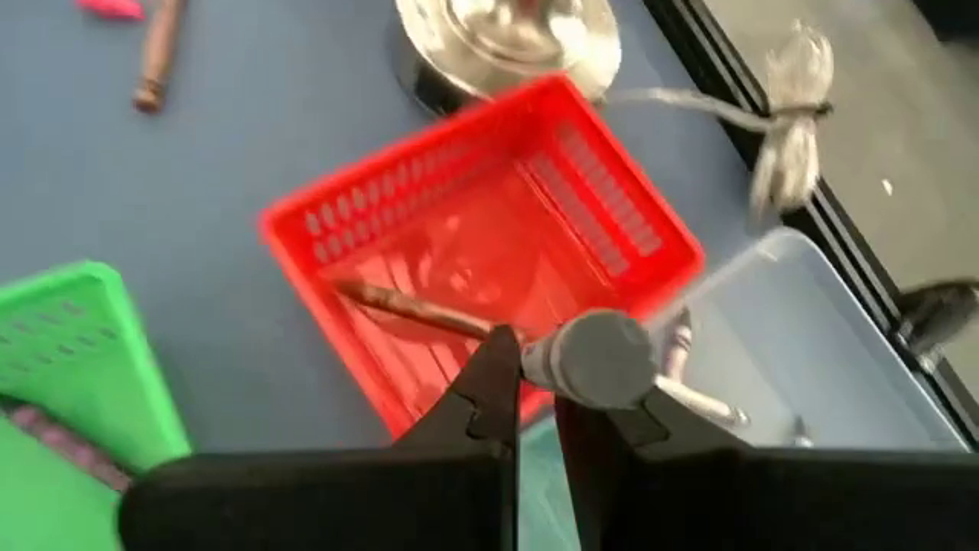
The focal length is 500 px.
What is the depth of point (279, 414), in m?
0.206
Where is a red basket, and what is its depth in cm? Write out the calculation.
Pixel: (505, 216)
Edge pixels: (427, 130), (526, 333)
Apparent size = √((526 − 427)² + (333 − 130)²) = 226 px
True size ≈ 10.6 cm
Depth = focal length × true size / apparent size = 500 × 10.6 / 226 = 23.5 cm
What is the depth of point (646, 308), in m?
0.201
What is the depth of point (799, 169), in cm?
27.3
